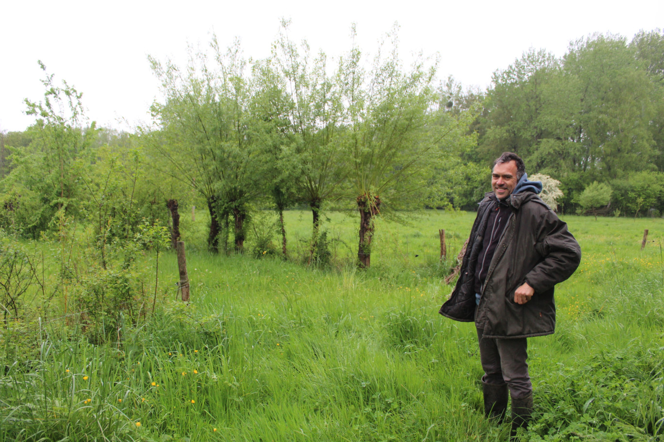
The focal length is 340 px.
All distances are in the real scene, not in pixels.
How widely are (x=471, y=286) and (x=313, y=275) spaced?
5.81 metres

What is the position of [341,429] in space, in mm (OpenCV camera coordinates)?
(73, 1613, 2602)

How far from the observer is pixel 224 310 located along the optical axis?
4.68 meters

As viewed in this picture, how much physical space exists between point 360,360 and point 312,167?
24.6 ft

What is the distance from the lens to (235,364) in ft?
11.8

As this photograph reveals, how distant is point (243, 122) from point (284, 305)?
7.91m

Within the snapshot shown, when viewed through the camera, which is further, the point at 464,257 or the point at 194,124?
the point at 194,124

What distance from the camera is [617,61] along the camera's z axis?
36500 millimetres

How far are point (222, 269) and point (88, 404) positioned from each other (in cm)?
677

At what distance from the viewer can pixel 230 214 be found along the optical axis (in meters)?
12.5

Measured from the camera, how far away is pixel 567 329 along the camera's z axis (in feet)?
14.9

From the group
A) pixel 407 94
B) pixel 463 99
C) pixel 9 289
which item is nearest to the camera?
pixel 9 289

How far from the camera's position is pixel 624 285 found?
618 centimetres

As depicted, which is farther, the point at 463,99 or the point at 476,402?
the point at 463,99

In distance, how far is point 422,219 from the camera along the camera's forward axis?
39.1 ft

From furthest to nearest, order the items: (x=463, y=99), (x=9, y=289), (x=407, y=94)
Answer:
(x=463, y=99), (x=407, y=94), (x=9, y=289)

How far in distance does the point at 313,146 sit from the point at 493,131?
35716mm

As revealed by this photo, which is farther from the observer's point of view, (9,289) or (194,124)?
(194,124)

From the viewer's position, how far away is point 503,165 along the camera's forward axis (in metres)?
2.68

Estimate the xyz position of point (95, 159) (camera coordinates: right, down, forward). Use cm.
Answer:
(-833, -216, 1184)

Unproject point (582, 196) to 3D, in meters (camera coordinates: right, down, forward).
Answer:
(24.07, -2.36, 32.34)

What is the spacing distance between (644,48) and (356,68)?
53751 millimetres

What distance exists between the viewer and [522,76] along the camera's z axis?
4125cm
